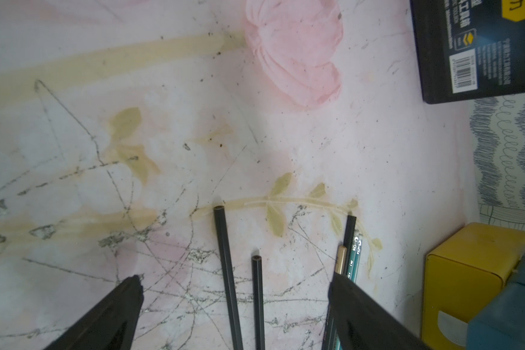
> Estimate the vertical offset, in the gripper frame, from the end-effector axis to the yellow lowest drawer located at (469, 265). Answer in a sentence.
The gripper's vertical error to the yellow lowest drawer located at (469, 265), expressed in its own frame, is 5 inches down.
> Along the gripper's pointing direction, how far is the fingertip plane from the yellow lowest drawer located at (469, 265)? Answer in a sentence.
The forward distance from the fingertips along the approach axis to the yellow lowest drawer located at (469, 265) is 5 inches.
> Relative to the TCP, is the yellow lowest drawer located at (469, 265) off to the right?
Yes
